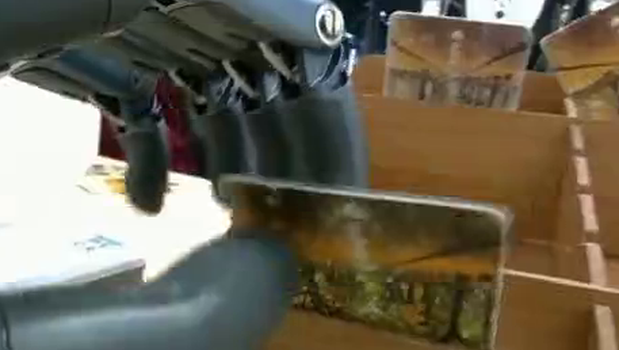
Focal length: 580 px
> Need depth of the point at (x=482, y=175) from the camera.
~9.3in
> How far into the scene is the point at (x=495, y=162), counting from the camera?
~9.2in
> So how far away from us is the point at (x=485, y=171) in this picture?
~9.3in
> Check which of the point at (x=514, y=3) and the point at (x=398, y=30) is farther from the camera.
The point at (x=514, y=3)
